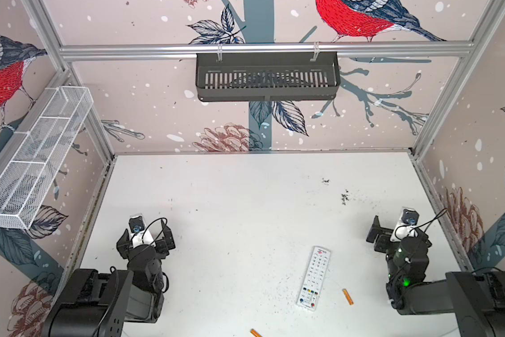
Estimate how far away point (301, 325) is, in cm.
84.2
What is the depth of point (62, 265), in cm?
99.6
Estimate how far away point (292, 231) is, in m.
1.030
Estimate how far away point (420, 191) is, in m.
1.127
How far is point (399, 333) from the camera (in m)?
0.829
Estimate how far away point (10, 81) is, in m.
0.804
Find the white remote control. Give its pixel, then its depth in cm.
(310, 295), 87.0 cm
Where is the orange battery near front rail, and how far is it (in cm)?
(252, 331), 82.8 cm
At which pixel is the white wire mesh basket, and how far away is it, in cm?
(17, 196), 72.8 cm
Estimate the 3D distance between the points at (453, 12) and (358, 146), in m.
0.524
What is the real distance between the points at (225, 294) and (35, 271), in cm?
52.2
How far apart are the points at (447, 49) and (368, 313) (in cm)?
78.7
